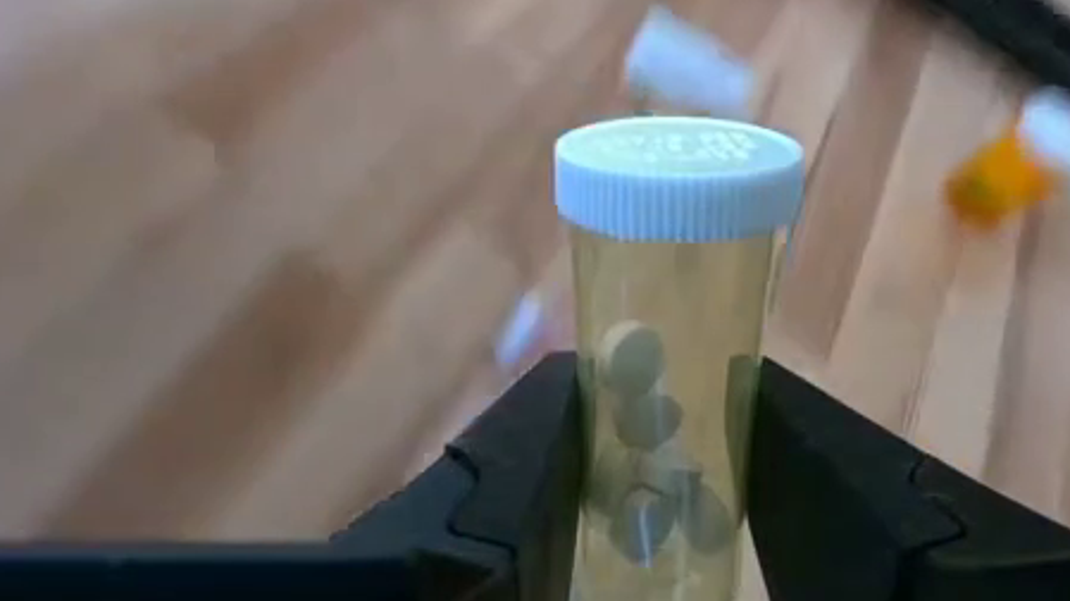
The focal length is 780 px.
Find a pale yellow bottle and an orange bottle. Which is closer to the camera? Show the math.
Pale yellow bottle: pixel (677, 189), depth: about 7.5 cm
Orange bottle: pixel (1042, 156), depth: about 38.5 cm
Comparison: 7.5 < 38.5
Closer to the camera: pale yellow bottle
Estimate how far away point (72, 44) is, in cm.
30.4
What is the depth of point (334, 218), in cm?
30.7
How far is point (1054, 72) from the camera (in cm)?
52.5
